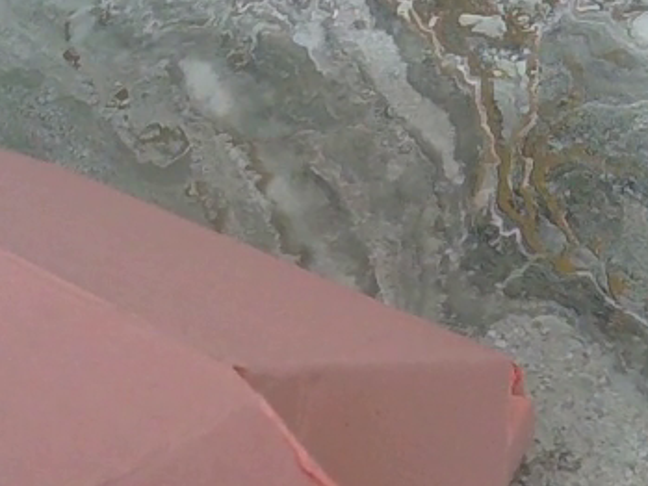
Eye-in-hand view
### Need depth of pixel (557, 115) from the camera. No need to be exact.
~21 cm

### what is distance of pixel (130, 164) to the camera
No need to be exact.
~26 cm

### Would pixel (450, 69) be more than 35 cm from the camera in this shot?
No

